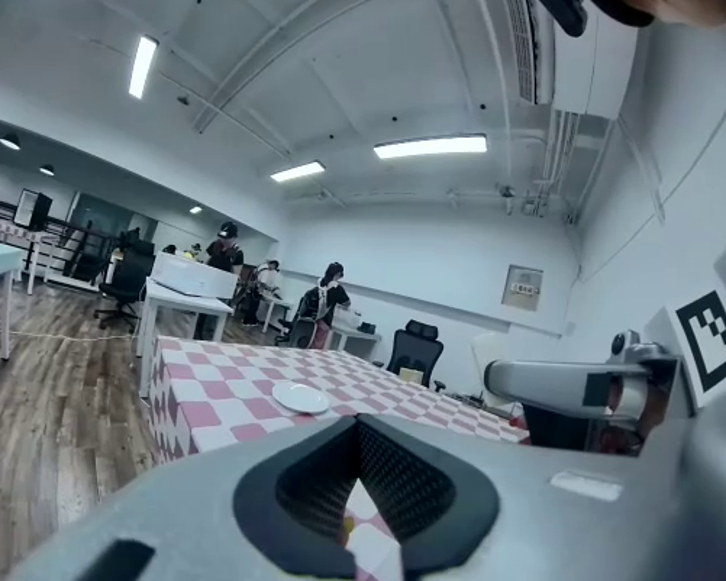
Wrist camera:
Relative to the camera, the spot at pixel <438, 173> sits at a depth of 299.5 cm.
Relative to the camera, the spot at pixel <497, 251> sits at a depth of 277.8 cm.
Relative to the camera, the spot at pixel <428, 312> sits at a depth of 312.5 cm.
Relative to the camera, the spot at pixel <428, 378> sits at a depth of 198.4 cm.
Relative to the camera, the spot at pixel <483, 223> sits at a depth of 296.3 cm.
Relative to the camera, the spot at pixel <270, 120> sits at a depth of 283.2 cm.
